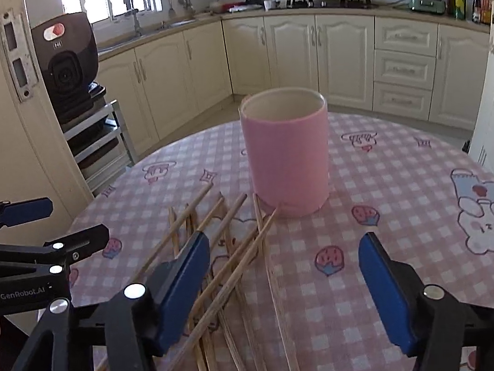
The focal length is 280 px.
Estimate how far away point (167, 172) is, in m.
0.369
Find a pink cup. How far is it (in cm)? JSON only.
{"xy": [285, 146], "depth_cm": 23.5}
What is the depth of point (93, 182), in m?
0.812
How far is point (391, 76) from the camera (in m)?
1.669
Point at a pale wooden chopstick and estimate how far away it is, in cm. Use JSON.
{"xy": [290, 351], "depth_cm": 16.6}
